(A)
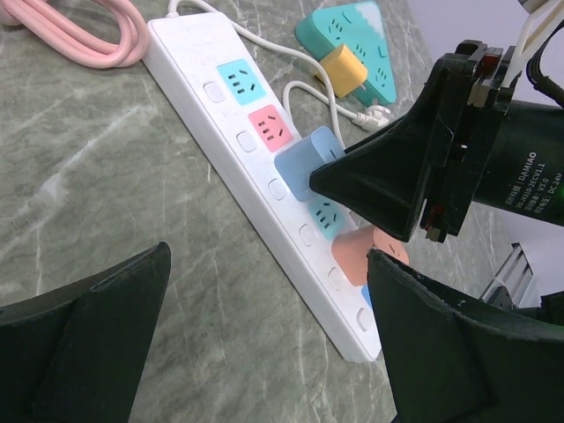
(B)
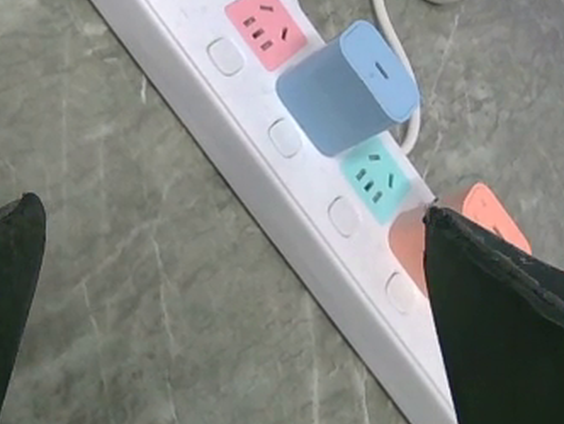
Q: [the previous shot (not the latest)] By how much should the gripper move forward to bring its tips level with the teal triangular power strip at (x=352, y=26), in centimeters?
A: 34.5 cm
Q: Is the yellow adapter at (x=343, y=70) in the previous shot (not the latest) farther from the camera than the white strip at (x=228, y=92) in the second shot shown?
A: yes
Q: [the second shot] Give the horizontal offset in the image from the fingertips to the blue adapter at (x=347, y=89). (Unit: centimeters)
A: right: 4.0 cm
